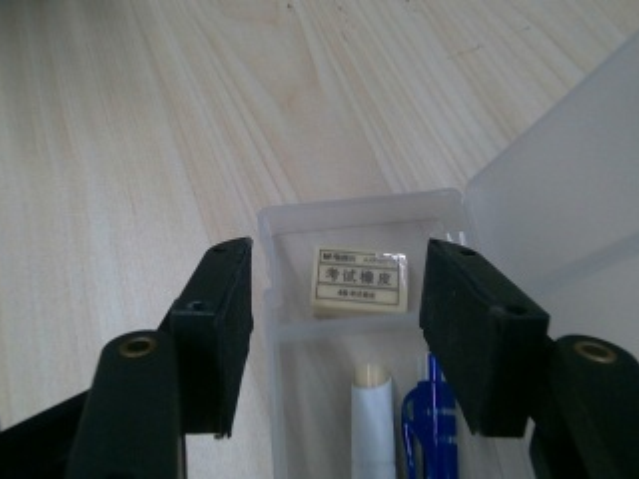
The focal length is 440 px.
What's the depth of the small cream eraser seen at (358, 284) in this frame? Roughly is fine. 0.15 m
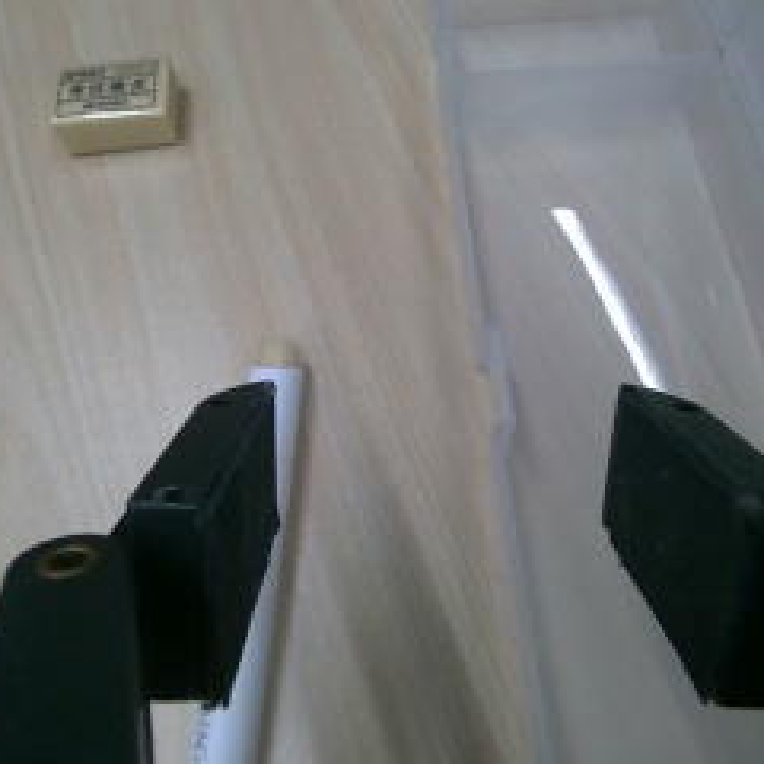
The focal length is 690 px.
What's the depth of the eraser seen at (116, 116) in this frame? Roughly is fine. 0.19 m
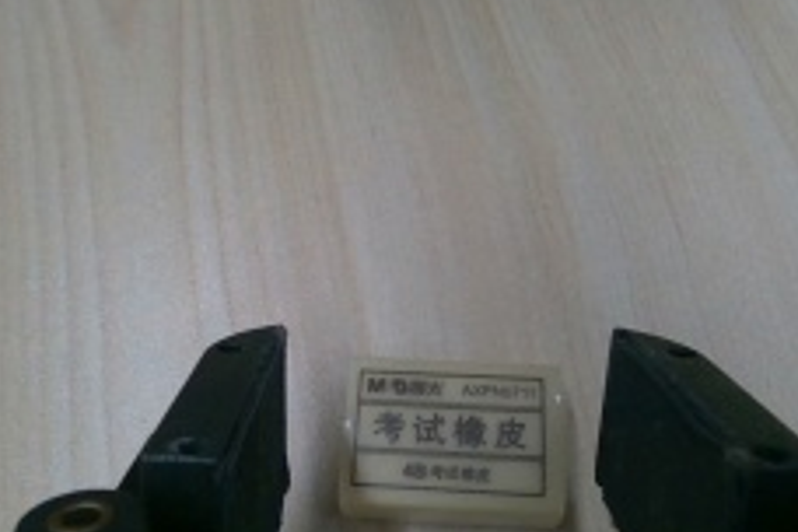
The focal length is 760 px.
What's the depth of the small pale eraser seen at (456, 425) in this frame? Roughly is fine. 0.11 m
